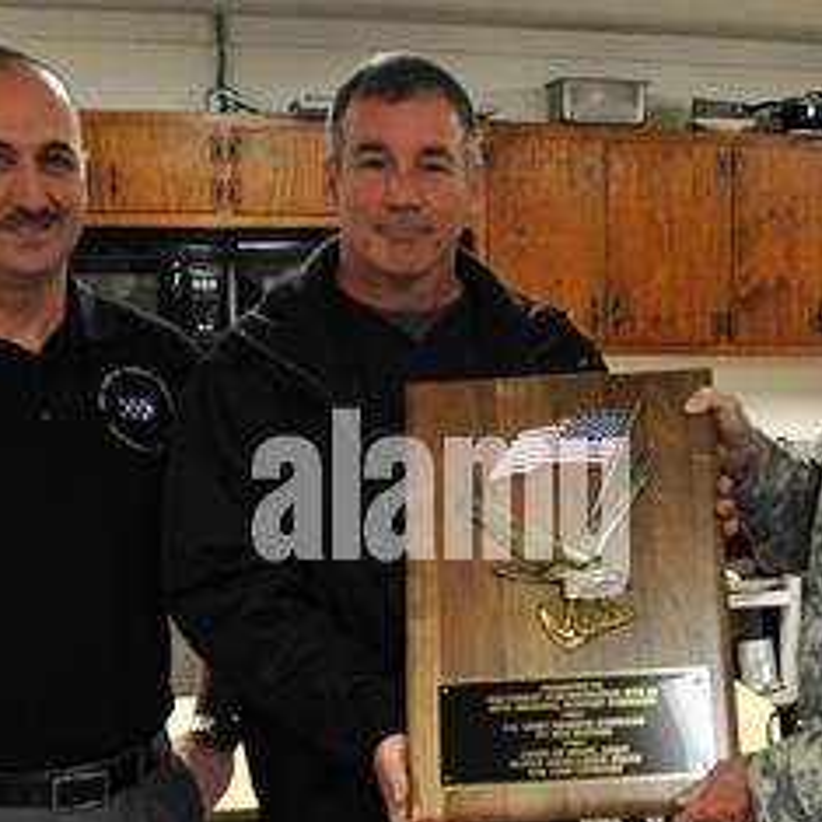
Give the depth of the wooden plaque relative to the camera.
Its depth is about 5.6 ft.
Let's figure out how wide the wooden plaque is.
Just about 1.0 ft.
